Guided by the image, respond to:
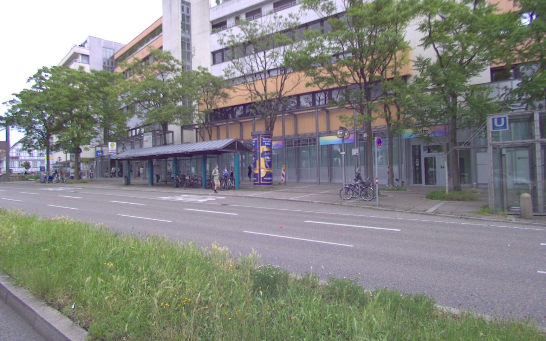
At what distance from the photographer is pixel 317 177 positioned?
2965 centimetres

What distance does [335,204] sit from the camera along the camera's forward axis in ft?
55.4

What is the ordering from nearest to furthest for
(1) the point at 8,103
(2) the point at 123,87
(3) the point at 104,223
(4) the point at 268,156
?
(3) the point at 104,223
(4) the point at 268,156
(2) the point at 123,87
(1) the point at 8,103

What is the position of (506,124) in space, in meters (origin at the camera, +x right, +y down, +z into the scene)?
(8.10, -1.57, 12.41)

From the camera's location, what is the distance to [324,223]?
11.0 meters

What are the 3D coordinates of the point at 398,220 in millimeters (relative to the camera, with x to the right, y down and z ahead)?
(4243, 1646, 11994)

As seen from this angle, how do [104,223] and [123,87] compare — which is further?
[123,87]

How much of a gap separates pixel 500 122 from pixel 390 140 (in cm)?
1150

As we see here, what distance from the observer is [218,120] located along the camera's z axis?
141 feet

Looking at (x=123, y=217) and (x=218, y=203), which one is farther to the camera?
(x=218, y=203)

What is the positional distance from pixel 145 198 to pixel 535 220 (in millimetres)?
19604

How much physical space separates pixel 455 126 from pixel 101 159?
169 feet

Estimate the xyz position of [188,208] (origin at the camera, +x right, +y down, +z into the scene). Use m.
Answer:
(-3.85, 1.66, 15.90)

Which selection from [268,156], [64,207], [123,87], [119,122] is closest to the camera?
[64,207]

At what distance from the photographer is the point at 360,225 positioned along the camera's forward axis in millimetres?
10879

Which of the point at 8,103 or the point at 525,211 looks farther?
the point at 8,103

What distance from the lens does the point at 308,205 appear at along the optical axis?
16896mm

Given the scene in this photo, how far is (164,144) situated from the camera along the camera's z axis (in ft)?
120

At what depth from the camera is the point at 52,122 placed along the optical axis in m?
42.3

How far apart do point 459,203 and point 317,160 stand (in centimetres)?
1455

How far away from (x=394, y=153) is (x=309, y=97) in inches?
555

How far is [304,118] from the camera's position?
33.2 metres

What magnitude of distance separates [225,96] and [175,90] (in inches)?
224
